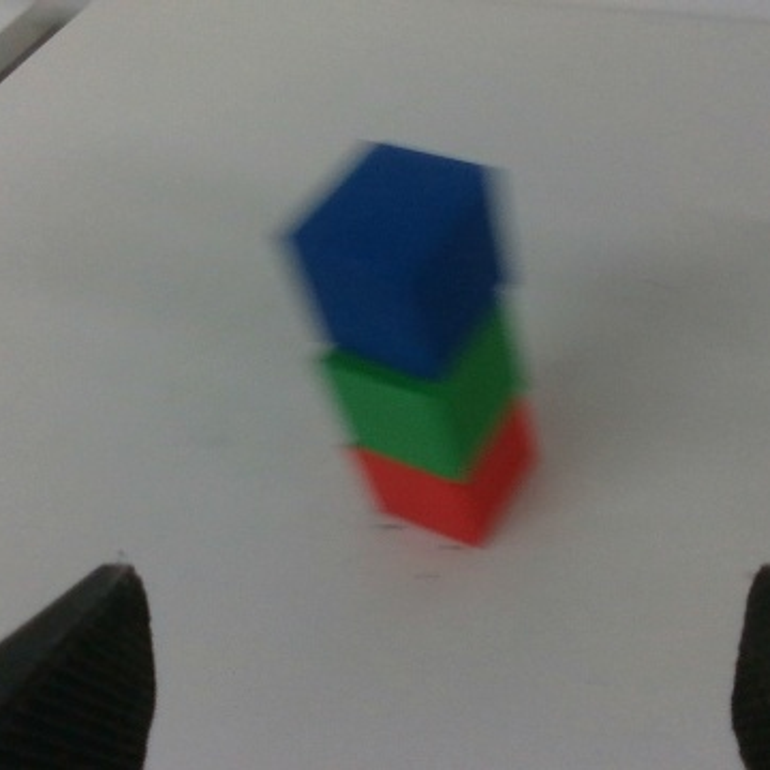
depth reading for the blue cube at (394, 242) = 0.29 meters
sideways and up-down fingertip shift to the blue cube at (394, 242) = Left by 0.01 meters / up by 0.01 meters
remaining fingertip advance to the green cube at (422, 420) = 0.20 meters
